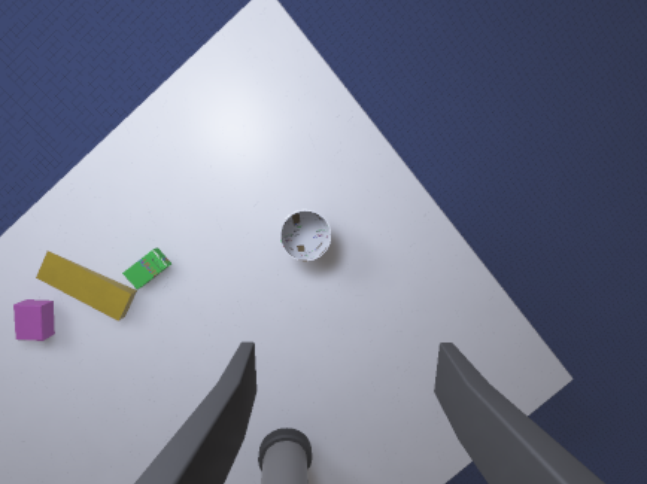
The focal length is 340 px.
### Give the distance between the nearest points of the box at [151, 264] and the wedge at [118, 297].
1.0 centimetres.

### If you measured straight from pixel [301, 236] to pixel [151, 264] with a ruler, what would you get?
22.3 centimetres.

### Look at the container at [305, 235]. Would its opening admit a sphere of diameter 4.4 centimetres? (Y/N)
Y.

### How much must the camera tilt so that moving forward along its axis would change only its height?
9 deg.

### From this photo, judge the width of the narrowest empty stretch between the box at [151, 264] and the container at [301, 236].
17.0 centimetres.

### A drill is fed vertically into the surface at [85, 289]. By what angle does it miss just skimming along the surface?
81 deg.

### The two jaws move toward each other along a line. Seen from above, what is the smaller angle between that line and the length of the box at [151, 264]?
37 deg.

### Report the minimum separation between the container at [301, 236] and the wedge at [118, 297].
23.4 centimetres.

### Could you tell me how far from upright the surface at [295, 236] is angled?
89 deg.

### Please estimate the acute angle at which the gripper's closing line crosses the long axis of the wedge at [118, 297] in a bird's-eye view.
27 deg.

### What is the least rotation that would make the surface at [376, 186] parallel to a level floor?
0 deg.

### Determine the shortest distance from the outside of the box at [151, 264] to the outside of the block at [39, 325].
11.9 centimetres.

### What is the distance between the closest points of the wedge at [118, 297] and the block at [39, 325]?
2.1 centimetres.

